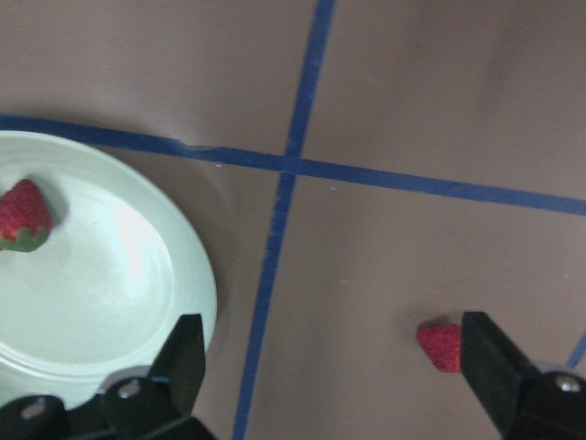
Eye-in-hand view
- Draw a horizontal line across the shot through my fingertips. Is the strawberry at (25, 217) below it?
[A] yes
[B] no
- [B]
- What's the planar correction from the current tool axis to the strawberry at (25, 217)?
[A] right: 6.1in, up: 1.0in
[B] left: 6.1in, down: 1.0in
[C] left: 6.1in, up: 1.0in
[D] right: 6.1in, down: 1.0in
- [C]
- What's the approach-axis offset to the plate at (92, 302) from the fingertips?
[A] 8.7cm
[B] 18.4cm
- [A]
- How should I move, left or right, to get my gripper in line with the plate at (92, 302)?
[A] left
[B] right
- [A]
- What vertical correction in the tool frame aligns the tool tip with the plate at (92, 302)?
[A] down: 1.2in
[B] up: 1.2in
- [A]
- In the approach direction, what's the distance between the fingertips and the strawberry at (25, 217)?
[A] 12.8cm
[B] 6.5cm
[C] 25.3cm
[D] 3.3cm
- [B]
